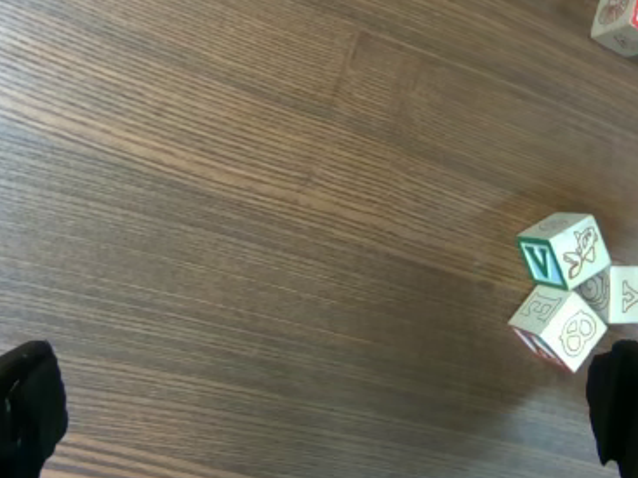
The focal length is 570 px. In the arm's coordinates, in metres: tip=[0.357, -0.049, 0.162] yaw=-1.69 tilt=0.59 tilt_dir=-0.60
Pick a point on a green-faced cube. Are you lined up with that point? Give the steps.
Green-faced cube: pixel (564, 249)
Where the gripper would land: (219, 265)
Gap right in the image ≈ 0.167 m
Gap up in the image ≈ 0.008 m
Image right, in the arm's axes = (cos(yaw), sin(yaw)) = (cos(-1.69), sin(-1.69)) = (-0.119, -0.993)
Image up, in the arm's axes = (-sin(yaw), cos(yaw)) = (0.993, -0.119)
Move = gap right × image right + gap up × image up = 0.167 × (-0.119, -0.993) + 0.008 × (0.993, -0.119) = (-0.012, -0.167) m
Goal = tip + move = (0.357, -0.049) + (-0.012, -0.167) = (0.345, -0.216) m
Length of the move = √((-0.012)² + (-0.167)²) = 0.167 m
Lined up (within 0.02 m)? 0.167 ≥ 0.02, so no
